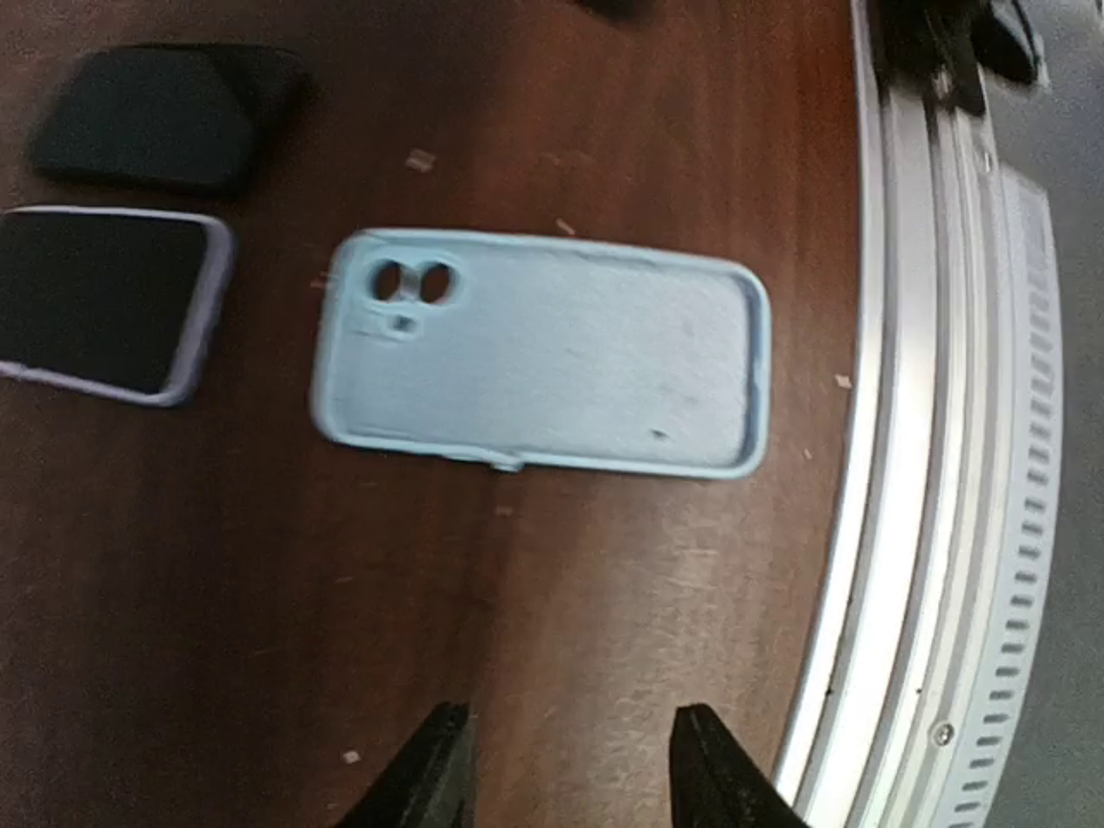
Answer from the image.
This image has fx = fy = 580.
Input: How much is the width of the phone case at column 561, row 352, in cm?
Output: about 7.5 cm
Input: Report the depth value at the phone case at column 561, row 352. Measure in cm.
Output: about 19.1 cm
